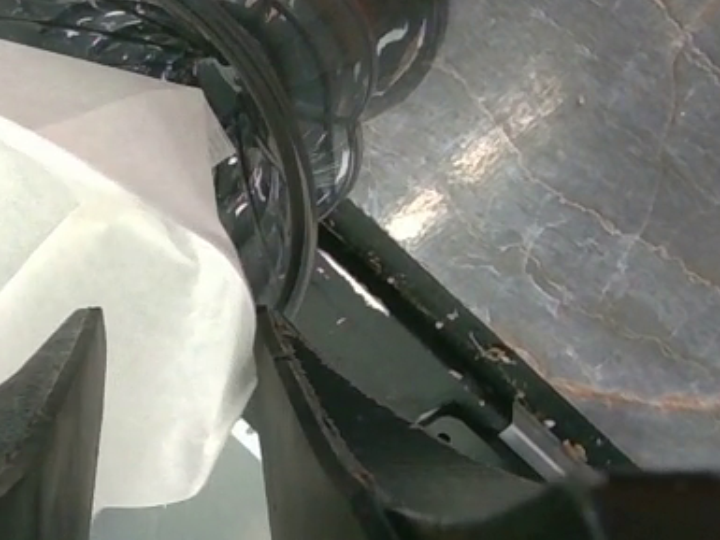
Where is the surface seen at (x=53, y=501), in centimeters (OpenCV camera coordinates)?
(-3.5, 2.7, 9.0)

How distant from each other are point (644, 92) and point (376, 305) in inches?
5.79

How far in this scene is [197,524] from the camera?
50.3cm

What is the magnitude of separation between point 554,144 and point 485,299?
7.8cm

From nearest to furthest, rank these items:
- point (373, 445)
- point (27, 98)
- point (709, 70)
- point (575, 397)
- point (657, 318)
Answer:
point (373, 445) < point (27, 98) < point (709, 70) < point (657, 318) < point (575, 397)

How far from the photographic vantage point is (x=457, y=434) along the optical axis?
406 millimetres

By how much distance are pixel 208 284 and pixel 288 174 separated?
0.033 metres

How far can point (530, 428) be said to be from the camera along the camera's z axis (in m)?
0.417

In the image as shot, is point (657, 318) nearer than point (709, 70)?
No

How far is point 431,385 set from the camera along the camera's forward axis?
16.19 inches

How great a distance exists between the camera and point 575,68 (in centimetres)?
32.9

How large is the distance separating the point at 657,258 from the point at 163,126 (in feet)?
0.872

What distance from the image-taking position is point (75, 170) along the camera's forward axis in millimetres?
129

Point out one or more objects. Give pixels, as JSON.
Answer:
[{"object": "ribbed dripper", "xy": [277, 42]}]

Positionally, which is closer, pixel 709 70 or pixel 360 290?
pixel 709 70

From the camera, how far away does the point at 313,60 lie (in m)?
0.205

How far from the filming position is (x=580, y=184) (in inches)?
13.78

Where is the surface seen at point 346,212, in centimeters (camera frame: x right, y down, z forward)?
(-0.7, -2.7, 38.4)
